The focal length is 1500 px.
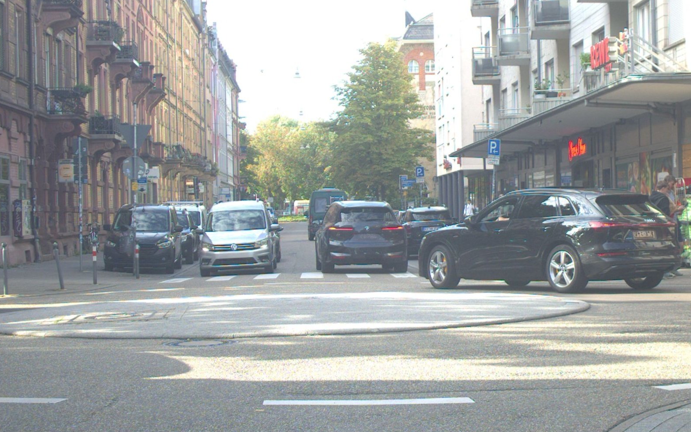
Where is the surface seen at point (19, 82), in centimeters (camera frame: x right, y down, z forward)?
(-905, -368, 4168)

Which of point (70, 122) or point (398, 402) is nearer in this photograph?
point (398, 402)

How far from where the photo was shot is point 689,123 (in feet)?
105

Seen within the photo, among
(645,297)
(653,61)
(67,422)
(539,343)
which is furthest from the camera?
(653,61)

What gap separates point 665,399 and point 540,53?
140 ft

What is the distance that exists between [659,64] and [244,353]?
18.4 meters

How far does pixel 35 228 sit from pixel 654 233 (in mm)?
24449

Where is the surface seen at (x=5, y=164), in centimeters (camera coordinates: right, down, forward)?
(-908, -138, 4012)

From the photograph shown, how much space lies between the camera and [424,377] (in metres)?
12.4

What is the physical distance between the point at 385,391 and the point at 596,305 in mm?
7955

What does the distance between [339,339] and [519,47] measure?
38845 millimetres

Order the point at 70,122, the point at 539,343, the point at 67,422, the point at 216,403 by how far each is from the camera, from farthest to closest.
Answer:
the point at 70,122
the point at 539,343
the point at 216,403
the point at 67,422

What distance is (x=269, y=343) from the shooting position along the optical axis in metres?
15.2

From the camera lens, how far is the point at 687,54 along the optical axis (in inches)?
1210

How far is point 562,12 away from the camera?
141 ft

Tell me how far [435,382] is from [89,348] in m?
4.42

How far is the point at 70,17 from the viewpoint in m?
47.5

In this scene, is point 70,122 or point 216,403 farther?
point 70,122

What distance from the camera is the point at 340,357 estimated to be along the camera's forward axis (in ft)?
45.8

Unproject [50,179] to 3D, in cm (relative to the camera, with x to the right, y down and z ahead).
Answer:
(-894, -108, 4551)

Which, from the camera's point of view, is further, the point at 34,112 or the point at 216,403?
the point at 34,112

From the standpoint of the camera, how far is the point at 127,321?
1784cm

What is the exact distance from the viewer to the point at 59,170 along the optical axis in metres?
47.4
